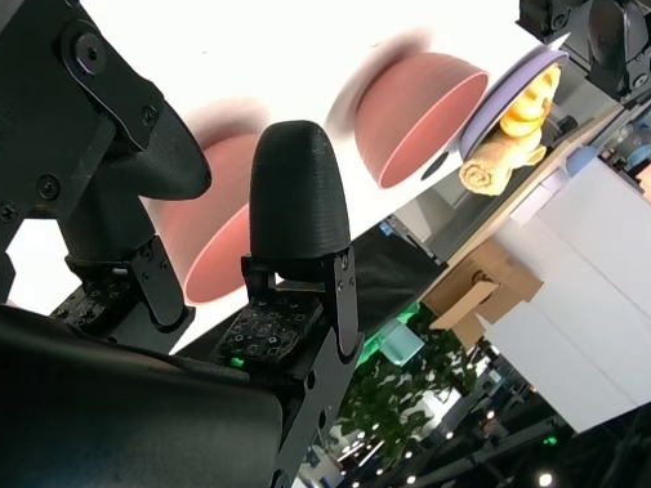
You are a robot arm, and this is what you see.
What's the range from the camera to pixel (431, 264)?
roughly 47.1 inches
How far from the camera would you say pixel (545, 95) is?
roughly 27.0 inches
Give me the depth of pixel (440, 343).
roughly 141.0 inches
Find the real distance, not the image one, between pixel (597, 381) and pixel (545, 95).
roughly 69.6 inches
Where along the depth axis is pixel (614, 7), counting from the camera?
roughly 11.2 inches
